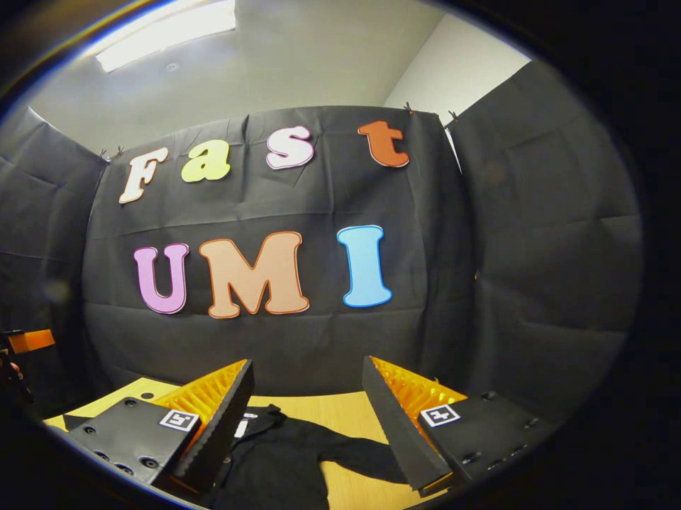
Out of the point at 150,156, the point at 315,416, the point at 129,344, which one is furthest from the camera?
the point at 150,156

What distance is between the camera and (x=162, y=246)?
67.1cm

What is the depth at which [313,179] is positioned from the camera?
770mm

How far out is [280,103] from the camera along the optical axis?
921mm

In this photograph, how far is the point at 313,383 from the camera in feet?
2.099

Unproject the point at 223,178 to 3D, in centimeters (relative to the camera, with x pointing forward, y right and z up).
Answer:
(75.4, -41.7, 34.0)

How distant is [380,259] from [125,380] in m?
1.182

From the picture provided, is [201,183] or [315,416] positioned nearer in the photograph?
[315,416]

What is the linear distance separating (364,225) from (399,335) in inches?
16.31

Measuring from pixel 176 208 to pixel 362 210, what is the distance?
680mm

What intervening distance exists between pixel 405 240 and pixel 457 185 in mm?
396

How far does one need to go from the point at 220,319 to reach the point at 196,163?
71.3 centimetres

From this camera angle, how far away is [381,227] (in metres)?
0.769

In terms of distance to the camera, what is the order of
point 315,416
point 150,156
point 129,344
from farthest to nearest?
point 150,156
point 129,344
point 315,416

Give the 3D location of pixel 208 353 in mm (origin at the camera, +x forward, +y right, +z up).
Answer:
(628, -433, -374)

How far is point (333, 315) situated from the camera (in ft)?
2.268

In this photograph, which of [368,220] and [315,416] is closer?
[315,416]

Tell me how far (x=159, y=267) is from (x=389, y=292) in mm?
810

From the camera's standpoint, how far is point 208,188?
2.427 ft

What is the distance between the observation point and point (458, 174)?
873 mm

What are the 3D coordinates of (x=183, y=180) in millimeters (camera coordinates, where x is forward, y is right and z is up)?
(734, -600, 358)

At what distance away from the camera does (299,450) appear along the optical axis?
26.9cm
